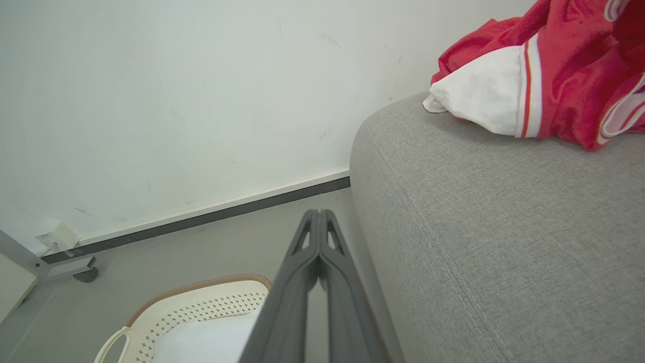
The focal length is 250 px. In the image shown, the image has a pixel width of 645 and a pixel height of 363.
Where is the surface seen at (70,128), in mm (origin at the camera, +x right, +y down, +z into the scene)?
(-665, -192, 624)

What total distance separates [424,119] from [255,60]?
1.446 feet

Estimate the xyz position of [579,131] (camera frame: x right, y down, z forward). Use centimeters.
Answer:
(22.3, -6.0, 19.9)

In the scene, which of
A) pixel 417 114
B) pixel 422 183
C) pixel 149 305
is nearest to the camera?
pixel 422 183

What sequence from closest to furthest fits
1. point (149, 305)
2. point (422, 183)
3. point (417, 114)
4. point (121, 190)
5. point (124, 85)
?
1. point (422, 183)
2. point (417, 114)
3. point (149, 305)
4. point (124, 85)
5. point (121, 190)

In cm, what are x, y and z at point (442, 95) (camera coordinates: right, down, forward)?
(14.3, -12.4, 28.7)

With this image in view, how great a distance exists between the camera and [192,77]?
0.586 meters

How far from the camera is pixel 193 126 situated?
65.9 centimetres

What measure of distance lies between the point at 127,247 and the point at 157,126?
506mm

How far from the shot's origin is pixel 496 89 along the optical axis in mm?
239

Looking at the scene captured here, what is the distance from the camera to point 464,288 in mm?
187

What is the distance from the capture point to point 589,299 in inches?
5.36

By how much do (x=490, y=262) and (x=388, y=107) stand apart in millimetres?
330

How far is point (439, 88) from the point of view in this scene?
0.288m

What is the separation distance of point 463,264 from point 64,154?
38.58 inches

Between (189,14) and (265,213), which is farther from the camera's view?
(265,213)

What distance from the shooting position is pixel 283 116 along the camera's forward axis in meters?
0.667

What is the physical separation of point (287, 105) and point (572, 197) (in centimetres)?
60.2

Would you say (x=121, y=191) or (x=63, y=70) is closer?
(x=63, y=70)

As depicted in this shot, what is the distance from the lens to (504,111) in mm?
230

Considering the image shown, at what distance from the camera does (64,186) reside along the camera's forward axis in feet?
2.388

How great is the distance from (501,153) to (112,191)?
0.983 metres

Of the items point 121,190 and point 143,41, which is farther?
point 121,190
